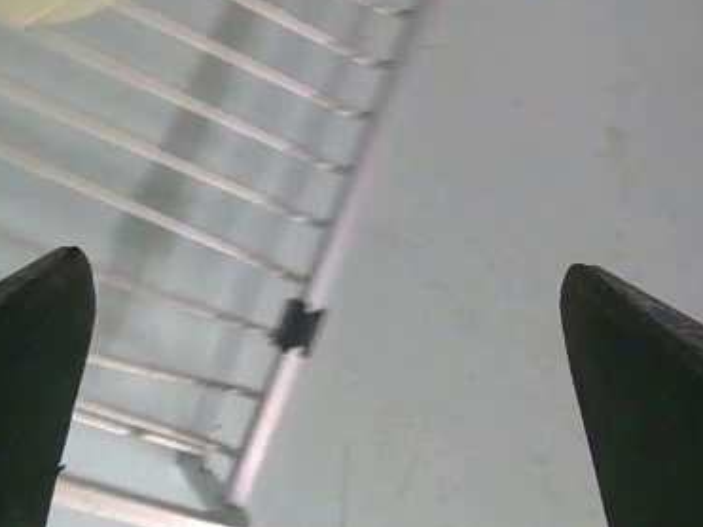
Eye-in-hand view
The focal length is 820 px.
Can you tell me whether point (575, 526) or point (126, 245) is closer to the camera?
Point (126, 245)
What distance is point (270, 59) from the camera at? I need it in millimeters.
359 millimetres
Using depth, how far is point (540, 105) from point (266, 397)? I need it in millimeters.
213 millimetres
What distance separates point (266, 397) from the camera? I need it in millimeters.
302 millimetres
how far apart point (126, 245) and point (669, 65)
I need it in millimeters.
304 millimetres
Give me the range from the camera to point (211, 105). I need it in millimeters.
351 millimetres
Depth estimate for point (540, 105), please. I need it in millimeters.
413 millimetres
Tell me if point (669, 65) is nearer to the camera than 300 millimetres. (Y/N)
N
